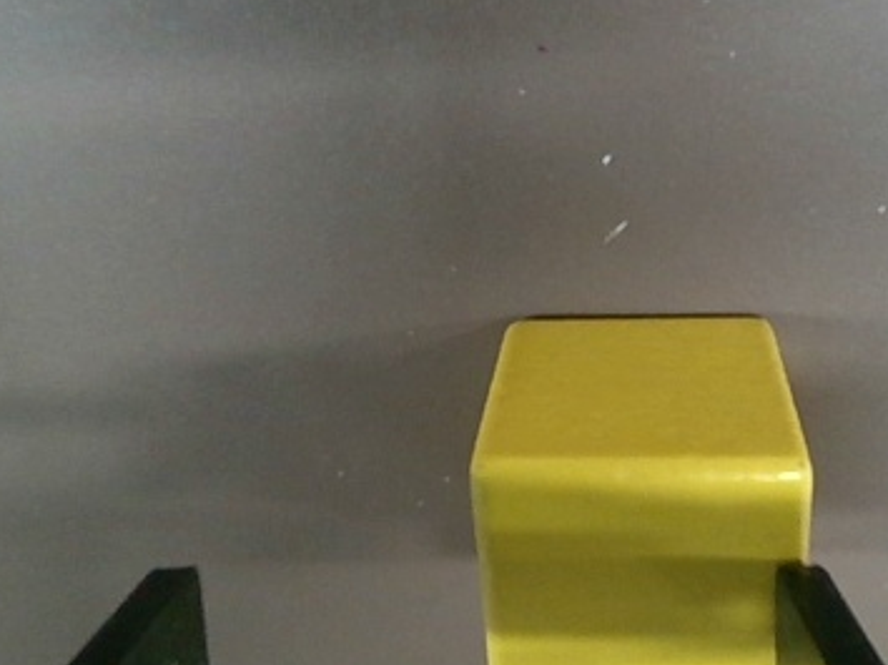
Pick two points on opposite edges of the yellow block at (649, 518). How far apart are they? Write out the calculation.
Actual span ≈ 5.1 cm
Opposite edges: (475, 518), (808, 518)
Span in the image = 808 - 475 = 333 px
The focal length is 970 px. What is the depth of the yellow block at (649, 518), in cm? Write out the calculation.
Distance = focal length · actual span / span in the image = 970 · 5.1 / 333 = 14.9 cm
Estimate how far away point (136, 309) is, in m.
0.199
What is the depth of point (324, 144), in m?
0.183
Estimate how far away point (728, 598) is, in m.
0.151
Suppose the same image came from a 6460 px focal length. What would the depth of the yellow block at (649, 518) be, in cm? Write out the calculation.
Distance = focal length · actual span / span in the image = 6460 · 5.1 / 333 = 98.9 cm
